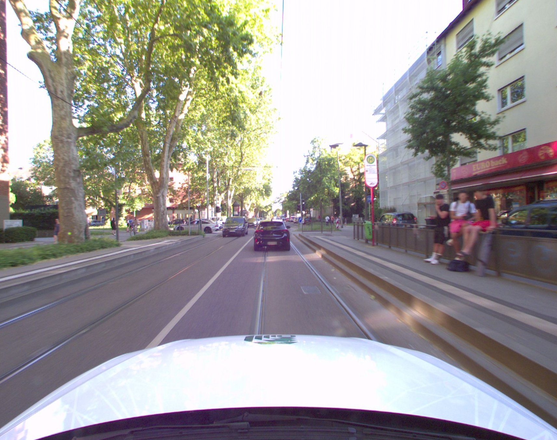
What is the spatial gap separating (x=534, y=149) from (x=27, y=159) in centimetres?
7004

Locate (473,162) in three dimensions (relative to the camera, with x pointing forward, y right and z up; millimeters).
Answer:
(20353, 12288, 3607)

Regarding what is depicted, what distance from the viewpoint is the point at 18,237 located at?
2098 centimetres

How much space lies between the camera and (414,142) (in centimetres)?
1710

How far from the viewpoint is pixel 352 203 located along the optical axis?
219 ft

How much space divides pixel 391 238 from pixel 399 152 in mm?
21456

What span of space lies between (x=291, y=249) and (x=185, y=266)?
20.1ft

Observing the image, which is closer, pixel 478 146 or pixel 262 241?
pixel 262 241

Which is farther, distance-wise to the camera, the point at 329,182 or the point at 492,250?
the point at 329,182

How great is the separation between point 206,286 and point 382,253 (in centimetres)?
590

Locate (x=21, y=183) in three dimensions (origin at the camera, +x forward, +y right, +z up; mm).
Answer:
(53241, -45065, 6332)

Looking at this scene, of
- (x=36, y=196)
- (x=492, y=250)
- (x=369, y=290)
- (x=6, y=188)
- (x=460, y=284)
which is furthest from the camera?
(x=36, y=196)

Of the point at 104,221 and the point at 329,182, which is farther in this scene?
the point at 329,182

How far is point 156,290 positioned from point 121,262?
4.16 metres

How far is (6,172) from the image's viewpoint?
22.2 meters

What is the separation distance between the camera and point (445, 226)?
814 centimetres

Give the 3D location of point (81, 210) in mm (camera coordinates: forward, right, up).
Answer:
(12744, -8187, 384)

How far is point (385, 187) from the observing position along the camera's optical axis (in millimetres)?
34837

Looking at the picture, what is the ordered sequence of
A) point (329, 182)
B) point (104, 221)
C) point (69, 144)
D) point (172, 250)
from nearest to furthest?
point (69, 144) < point (172, 250) < point (104, 221) < point (329, 182)

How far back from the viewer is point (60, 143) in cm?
1228

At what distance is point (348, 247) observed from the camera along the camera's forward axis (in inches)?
477

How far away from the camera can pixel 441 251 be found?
8.50m

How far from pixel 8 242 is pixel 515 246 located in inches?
1063
